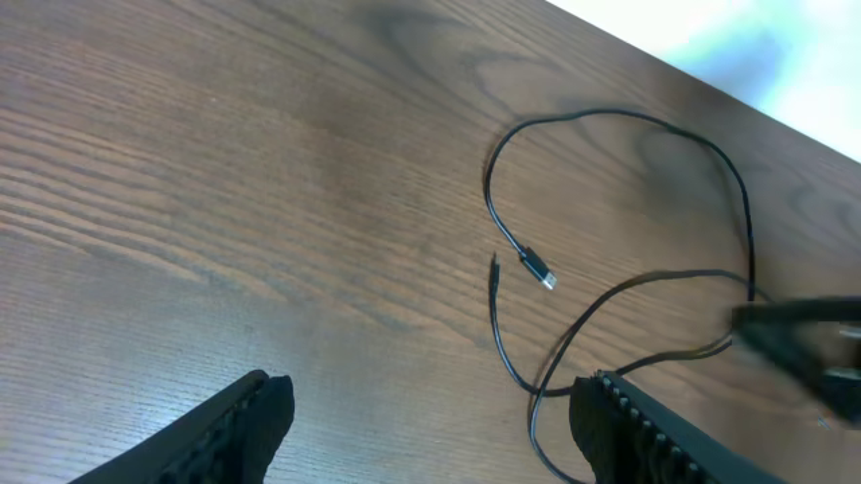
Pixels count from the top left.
1. The plug at (x=540, y=269), left or right of the fingertips, and how much?
Right 98 millimetres
2. What advance is still needed to bring the fingertips level with the plug at (x=540, y=269)?
282 millimetres
